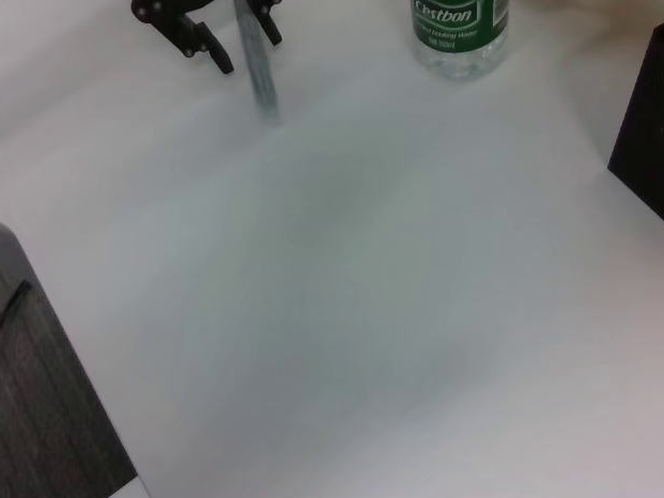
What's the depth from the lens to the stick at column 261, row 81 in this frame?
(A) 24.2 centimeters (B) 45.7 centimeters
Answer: B
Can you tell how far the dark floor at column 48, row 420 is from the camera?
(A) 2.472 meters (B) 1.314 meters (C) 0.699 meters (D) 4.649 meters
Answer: B
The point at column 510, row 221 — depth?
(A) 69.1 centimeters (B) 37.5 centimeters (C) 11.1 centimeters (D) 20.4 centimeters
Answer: B
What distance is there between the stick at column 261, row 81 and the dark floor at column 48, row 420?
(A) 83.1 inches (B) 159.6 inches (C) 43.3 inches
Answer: C
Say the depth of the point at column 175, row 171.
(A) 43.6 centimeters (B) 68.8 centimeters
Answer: A
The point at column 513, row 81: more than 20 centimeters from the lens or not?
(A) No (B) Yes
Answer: B
